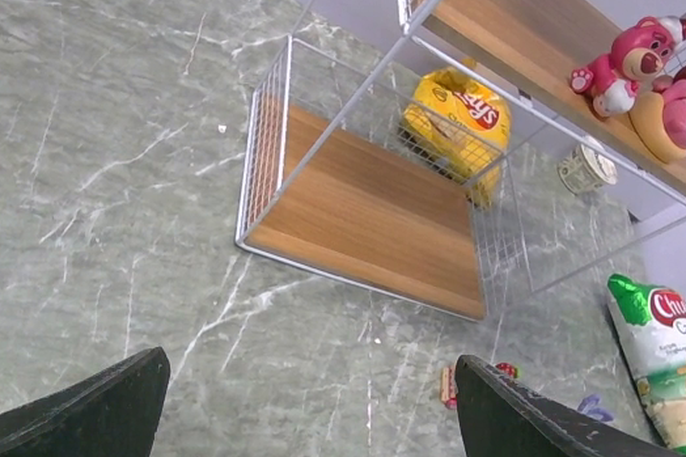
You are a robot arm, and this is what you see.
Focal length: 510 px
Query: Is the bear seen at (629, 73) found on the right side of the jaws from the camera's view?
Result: Yes
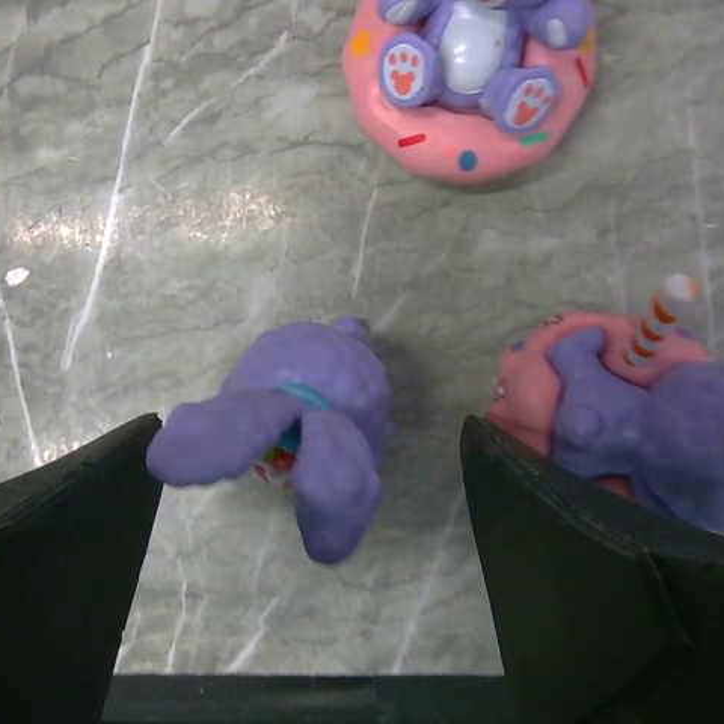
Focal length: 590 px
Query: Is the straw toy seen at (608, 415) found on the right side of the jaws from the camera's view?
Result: Yes
